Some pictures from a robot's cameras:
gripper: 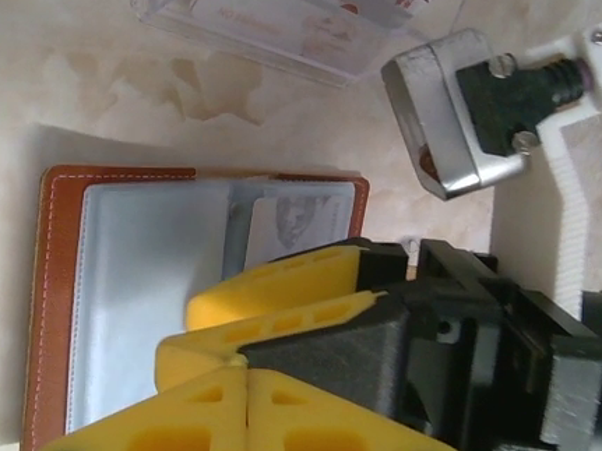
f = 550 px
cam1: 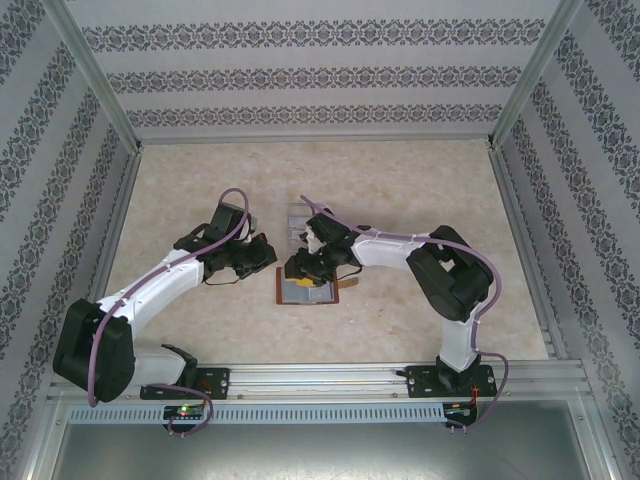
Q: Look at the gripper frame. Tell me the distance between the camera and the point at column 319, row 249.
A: ~0.203 m.
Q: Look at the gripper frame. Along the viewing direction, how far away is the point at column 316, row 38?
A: ~0.203 m.
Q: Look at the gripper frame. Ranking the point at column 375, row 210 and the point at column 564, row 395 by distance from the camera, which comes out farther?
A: The point at column 375, row 210.
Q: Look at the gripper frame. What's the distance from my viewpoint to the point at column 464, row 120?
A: ~0.138 m.
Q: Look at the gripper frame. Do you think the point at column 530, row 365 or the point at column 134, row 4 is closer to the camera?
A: The point at column 530, row 365.
